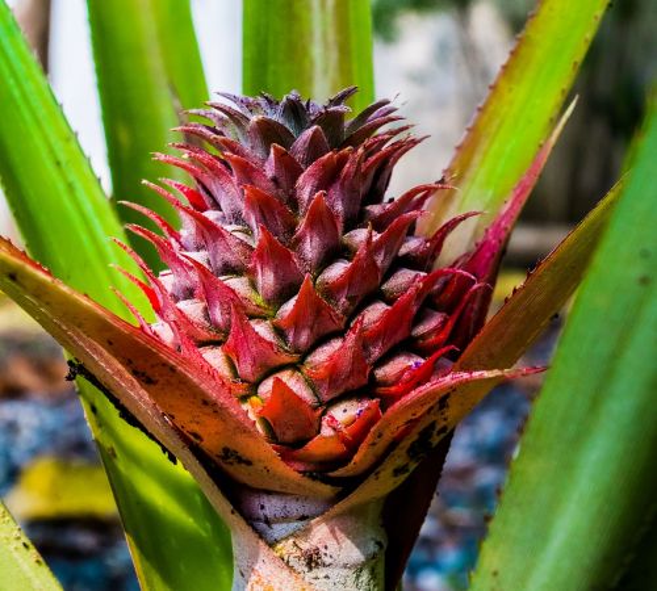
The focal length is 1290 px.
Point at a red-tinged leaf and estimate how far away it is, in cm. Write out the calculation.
Location: (488, 356)
Opposite edges: (312, 524), (619, 185)
Apparent size = √((619 - 312)² + (524 - 185)²) = 457 px
Actual size ≈ 13.0 cm
Depth = focal length × actual size / apparent size = 1290 × 13.0 / 457 = 36.7 cm
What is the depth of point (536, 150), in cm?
46.0
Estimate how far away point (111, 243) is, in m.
0.463
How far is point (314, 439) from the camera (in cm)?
36.6
